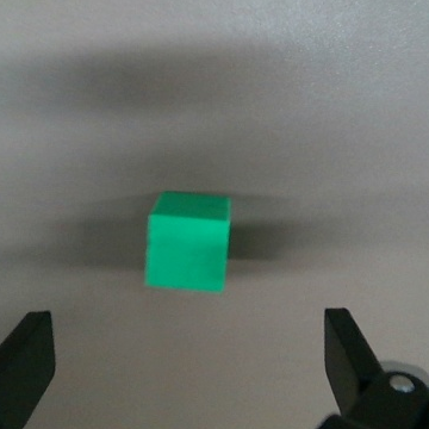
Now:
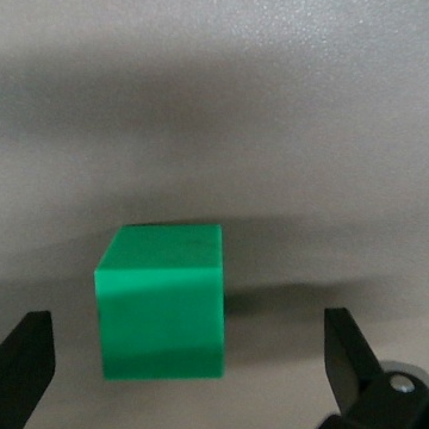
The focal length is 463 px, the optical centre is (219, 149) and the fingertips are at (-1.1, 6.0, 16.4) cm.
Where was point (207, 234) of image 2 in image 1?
[220, 201]
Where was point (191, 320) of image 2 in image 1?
[205, 253]
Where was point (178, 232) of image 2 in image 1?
[201, 195]
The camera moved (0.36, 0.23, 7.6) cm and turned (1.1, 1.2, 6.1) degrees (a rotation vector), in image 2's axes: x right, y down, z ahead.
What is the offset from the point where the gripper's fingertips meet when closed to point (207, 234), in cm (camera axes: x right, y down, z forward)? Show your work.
In image 1: (220, 201)
Lens distortion: small
With the camera's turn undone = (220, 201) rotated by (-1.1, -1.2, -6.1) degrees = (216, 210)
Disparity in y = 210 − 234 = -24 px
Pixels from centre = 210 − 149 = 61 px
Depth = (focal length × move down − pixels from centre × move ahead) ÷ disparity = (463 × 0.23 − 61 × 7.6) ÷ (-24) = (106.49 − 463.6) ÷ (-24) = -357.11 ÷ (-24) = 14.9 cm
Right of the camera = (x − centre x) × depth ÷ focal length = (207 − 219) × 14.9 ÷ 463 = -0.4 cm
Down from the camera = (y − centre y) × depth ÷ focal length = (234 − 149) × 14.9 ÷ 463 = 2.7 cm
From the fingertips = (right, down, depth) − fingertips = (-0.4, 2.7, 14.9) − (-1.1, 6.0, 16.4) = (0.7, -3.3, -1.5) cm
Between the fingers? no
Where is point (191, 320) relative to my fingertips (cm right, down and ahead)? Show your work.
In image 1: (205, 253)
Lens distortion: small
With the camera's turn undone = (205, 253) rotated by (-1.1, -1.2, -6.1) degrees = (207, 264)
Disparity in y = 264 − 320 = -56 px
Pixels from centre = 264 − 149 = 115 px
Depth = (focal length × move down − pixels from centre × move ahead) ÷ disparity = (463 × 0.23 − 115 × 7.6) ÷ (-56) = (106.49 − 874) ÷ (-56) = -767.51 ÷ (-56) = 13.7 cm
Right of the camera = (x − centre x) × depth ÷ focal length = (191 − 219) × 13.7 ÷ 463 = -0.8 cm
Down from the camera = (y − centre y) × depth ÷ focal length = (320 − 149) × 13.7 ÷ 463 = 5.1 cm
From the fingertips = (right, down, depth) − fingertips = (-0.8, 5.1, 13.7) − (-1.1, 6.0, 16.4) = (0.3, -0.9, -2.7) cm
Between the fingers? maybe
